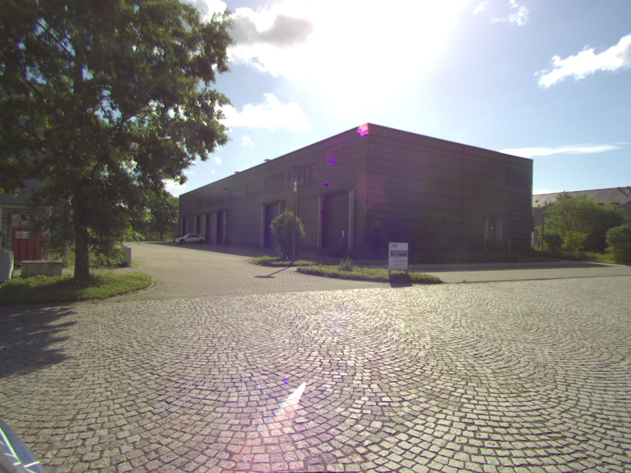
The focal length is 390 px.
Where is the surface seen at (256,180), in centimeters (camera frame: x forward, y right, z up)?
(5003, -751, 690)

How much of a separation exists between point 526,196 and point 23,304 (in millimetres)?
44925

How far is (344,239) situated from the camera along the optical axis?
33.7m

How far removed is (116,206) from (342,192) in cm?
2388

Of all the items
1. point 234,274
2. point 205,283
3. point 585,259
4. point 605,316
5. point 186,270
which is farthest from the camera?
point 585,259

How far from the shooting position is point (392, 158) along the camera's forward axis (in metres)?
32.3

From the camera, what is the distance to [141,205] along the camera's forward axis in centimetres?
974

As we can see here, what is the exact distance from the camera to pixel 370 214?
1229 inches

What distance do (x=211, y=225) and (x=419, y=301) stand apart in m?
58.6

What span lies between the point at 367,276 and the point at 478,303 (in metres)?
4.84

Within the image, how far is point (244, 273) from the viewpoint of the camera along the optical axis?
15.9 metres

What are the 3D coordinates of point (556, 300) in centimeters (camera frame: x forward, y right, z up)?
(1096, 666, -172)

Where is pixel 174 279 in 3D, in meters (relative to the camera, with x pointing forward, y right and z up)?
(12.87, -4.64, -1.38)

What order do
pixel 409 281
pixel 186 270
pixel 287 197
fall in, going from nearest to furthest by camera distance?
pixel 409 281 < pixel 186 270 < pixel 287 197

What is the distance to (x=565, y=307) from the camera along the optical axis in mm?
9872

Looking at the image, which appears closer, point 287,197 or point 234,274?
point 234,274

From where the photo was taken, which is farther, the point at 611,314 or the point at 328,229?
the point at 328,229

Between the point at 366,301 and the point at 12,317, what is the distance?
7212 millimetres

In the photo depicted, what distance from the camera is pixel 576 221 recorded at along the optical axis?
46.0m

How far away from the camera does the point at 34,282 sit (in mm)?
10769

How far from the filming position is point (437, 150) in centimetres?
3512

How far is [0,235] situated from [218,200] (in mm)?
49536

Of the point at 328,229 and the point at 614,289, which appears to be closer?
the point at 614,289
